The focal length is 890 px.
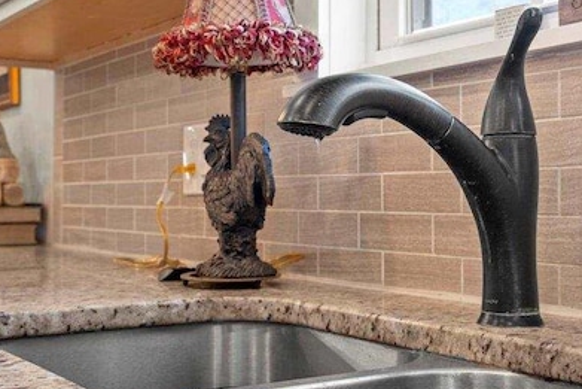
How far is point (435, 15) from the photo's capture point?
1.40 metres

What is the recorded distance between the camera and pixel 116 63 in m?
2.05

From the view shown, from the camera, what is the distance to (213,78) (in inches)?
65.6

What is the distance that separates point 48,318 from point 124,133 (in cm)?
100

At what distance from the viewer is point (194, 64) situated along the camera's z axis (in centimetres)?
129

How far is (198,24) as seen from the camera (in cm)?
126

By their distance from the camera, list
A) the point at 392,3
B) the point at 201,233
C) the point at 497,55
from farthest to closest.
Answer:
the point at 201,233 > the point at 392,3 > the point at 497,55

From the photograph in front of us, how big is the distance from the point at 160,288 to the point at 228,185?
18 centimetres

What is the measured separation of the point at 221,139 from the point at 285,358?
0.36 meters

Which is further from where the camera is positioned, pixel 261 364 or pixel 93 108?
pixel 93 108

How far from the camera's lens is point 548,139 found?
1.06 metres

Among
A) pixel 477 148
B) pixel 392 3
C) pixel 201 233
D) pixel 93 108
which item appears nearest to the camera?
pixel 477 148

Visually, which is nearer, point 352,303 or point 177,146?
point 352,303

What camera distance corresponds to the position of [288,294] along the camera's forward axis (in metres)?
1.22

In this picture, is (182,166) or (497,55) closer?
(497,55)

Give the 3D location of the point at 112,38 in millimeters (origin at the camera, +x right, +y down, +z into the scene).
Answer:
(-401, -351, 1989)

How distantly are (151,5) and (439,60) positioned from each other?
652 mm

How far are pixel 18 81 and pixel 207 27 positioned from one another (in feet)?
5.28

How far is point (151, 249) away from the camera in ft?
6.33

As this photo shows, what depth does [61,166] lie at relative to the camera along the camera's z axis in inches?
93.7

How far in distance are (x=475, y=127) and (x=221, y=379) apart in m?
0.47

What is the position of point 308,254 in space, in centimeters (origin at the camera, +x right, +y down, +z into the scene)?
(3, 10, 143)

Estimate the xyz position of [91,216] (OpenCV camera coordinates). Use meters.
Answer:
(-0.50, 0.06, 2.20)
